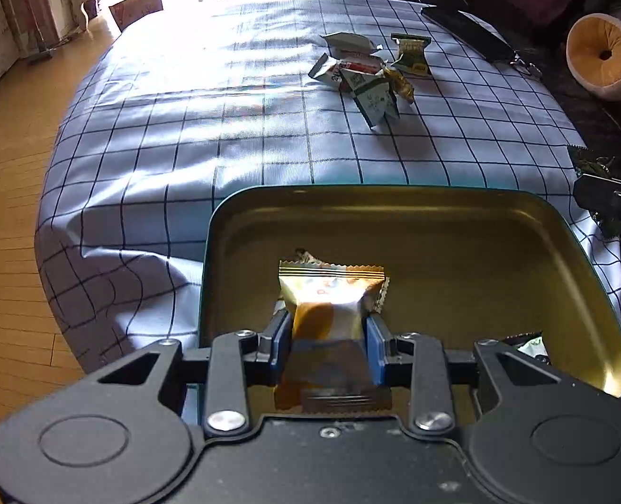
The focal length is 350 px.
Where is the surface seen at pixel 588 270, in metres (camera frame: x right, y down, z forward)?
(0.243, 0.020, 0.241)

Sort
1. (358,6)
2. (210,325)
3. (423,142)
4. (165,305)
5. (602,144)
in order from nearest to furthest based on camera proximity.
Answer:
(210,325) < (165,305) < (423,142) < (358,6) < (602,144)

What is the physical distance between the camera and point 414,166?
0.31 meters

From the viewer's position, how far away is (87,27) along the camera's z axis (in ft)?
6.28

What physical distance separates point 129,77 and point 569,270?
0.54m

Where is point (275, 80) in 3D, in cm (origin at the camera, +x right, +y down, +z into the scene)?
(-4.1, -19.3, 36.7)

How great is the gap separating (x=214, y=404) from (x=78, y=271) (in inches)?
11.56

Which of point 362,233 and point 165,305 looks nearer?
point 165,305

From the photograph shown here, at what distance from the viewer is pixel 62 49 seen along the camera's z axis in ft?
5.70

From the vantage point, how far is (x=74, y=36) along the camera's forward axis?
5.983ft

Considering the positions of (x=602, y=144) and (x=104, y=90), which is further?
(x=602, y=144)

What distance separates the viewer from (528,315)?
0.819ft

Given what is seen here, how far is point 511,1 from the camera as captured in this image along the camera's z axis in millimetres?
1276

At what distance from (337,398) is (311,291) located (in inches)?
1.78

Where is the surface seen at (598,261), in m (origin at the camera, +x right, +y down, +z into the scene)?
(0.291, 0.015, 0.271)

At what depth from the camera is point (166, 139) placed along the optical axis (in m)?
0.32

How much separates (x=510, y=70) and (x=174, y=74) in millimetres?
475

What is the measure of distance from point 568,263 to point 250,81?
0.39 m

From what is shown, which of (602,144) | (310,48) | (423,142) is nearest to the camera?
(423,142)

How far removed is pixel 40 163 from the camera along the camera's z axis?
3.757 ft

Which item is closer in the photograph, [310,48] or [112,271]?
[112,271]

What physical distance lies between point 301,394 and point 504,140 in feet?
1.15

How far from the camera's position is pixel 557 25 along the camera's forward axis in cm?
115.2
